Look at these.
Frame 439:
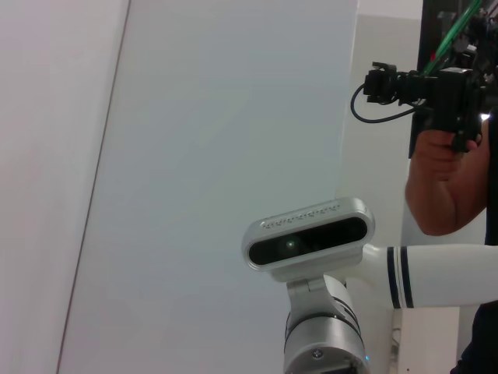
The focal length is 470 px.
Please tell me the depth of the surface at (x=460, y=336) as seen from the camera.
About 166.8 cm.
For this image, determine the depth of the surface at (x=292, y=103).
About 76.9 cm.
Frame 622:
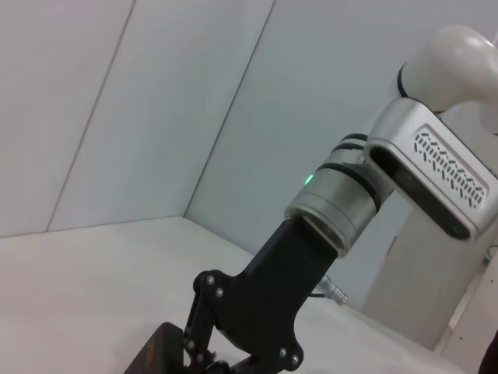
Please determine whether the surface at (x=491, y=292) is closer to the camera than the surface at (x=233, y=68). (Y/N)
N.
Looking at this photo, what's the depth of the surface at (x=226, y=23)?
About 76.2 cm.
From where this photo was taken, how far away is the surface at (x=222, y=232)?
About 92.1 cm.
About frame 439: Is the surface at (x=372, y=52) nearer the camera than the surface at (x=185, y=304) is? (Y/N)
N.
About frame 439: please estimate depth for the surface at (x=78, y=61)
About 66.0 cm.
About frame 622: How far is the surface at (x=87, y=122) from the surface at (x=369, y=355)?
About 49.6 cm.
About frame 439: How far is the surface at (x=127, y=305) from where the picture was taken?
About 70.8 cm.
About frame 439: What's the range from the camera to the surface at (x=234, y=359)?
About 69.2 cm.
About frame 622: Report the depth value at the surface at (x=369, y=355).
About 68.2 cm.
